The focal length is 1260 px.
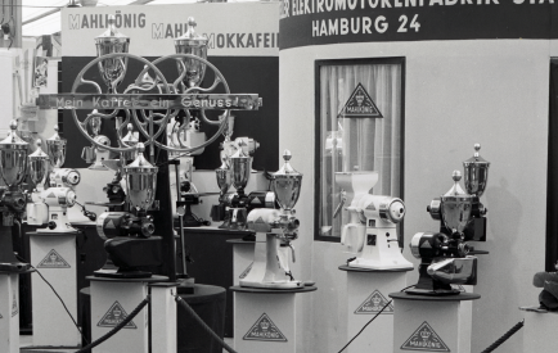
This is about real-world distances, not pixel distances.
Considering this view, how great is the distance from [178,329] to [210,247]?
112 inches

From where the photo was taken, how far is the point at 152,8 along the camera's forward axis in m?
11.5

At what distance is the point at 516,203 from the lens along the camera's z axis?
25.8 ft

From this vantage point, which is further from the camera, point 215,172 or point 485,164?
point 215,172

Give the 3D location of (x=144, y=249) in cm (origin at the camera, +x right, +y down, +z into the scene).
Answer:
(-67, 36, 626)

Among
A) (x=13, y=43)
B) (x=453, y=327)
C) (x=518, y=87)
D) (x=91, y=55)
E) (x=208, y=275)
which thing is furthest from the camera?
(x=13, y=43)

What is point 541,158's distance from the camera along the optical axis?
7821 mm

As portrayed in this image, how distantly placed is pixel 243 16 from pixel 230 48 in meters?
0.30

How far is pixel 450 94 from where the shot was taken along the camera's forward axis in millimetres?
7977

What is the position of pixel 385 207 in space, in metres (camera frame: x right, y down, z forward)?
(0.59, 0.17, 7.00)

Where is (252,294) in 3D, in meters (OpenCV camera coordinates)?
(-0.12, 0.55, 5.88)

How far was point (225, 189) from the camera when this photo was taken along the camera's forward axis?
9.85 metres

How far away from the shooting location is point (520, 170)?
7851mm

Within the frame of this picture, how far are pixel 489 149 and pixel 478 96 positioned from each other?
1.11ft

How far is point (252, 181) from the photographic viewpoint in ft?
35.3

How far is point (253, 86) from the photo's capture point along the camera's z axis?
10955 millimetres

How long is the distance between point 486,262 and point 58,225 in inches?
126

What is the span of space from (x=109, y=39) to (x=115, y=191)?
1.92 m

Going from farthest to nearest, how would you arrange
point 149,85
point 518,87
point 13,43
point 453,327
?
point 13,43, point 518,87, point 149,85, point 453,327

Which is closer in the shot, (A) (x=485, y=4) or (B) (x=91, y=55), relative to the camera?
(A) (x=485, y=4)

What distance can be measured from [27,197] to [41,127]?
18.7 ft

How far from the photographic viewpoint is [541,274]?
16.4ft

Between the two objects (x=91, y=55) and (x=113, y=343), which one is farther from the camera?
(x=91, y=55)
